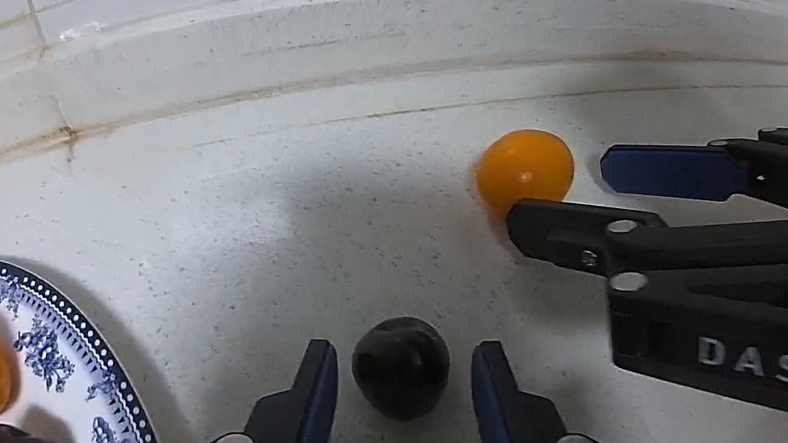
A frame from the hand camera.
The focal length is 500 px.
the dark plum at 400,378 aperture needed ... 1.0 inches
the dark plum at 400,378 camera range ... 4.6 inches
